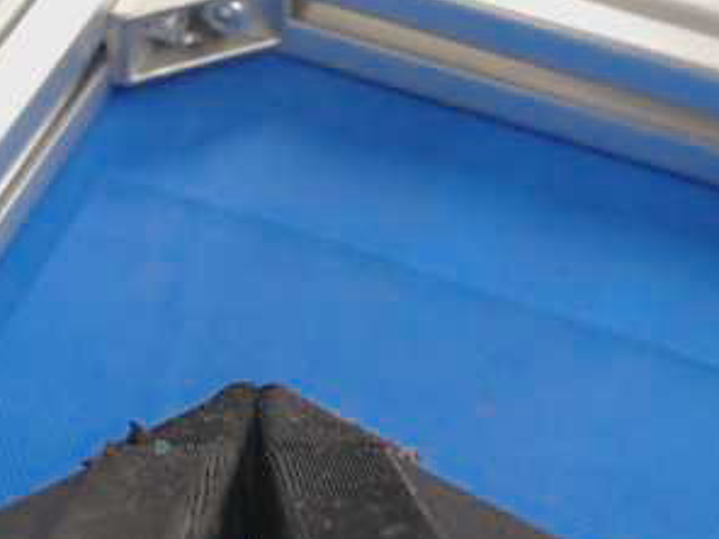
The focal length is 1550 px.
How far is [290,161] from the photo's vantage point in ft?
0.993

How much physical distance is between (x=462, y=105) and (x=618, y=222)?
0.129 feet

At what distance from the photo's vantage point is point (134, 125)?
1.001ft

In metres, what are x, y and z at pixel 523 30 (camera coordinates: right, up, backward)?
(0.030, 0.044, -0.293)

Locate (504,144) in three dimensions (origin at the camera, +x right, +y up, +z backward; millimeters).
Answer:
(28, 25, -312)

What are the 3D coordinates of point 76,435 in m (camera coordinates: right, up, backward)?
(-0.047, -0.028, -0.254)

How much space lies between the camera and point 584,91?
30.4cm

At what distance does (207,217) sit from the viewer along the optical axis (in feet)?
0.953

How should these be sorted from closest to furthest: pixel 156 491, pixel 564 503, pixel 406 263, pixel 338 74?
1. pixel 156 491
2. pixel 564 503
3. pixel 406 263
4. pixel 338 74

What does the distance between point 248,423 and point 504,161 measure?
17.3 cm

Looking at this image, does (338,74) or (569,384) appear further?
(338,74)

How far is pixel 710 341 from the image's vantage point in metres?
0.284

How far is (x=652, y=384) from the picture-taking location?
27.6 centimetres

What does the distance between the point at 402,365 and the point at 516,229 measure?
4.1 centimetres

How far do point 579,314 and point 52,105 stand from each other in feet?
0.343

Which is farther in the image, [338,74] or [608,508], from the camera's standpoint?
[338,74]

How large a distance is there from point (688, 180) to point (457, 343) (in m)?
0.065

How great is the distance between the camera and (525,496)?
257mm

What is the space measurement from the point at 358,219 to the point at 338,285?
0.056 feet

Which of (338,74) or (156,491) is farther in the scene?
(338,74)

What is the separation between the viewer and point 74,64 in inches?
11.36

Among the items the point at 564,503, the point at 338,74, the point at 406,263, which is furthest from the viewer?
the point at 338,74

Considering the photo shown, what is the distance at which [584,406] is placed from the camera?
0.271 metres
